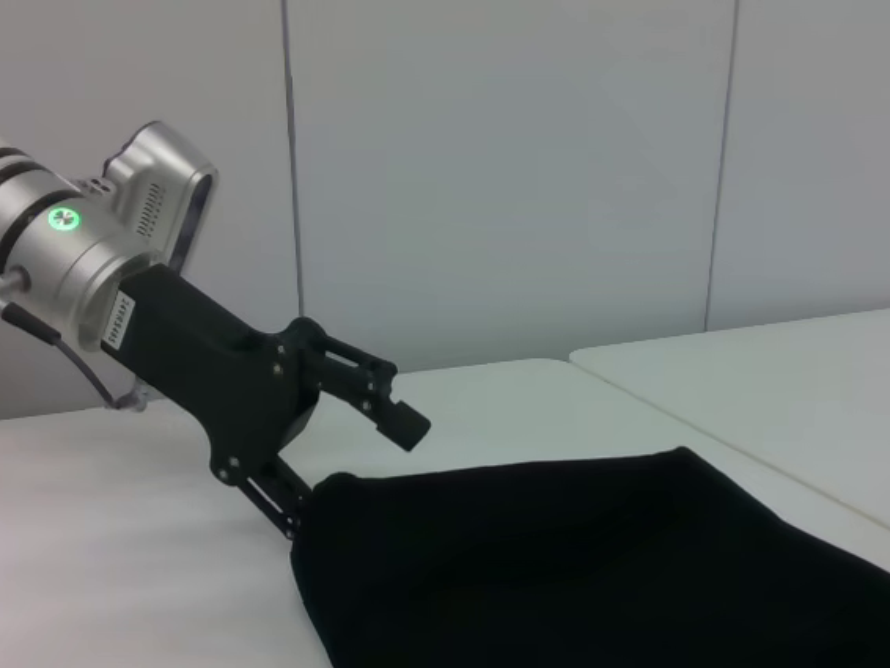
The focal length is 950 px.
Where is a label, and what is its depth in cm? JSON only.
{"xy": [118, 321], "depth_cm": 43.5}
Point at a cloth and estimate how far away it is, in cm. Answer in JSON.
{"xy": [604, 604], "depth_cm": 42.9}
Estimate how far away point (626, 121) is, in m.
0.85
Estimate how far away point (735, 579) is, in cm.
45.5
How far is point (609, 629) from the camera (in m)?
0.41
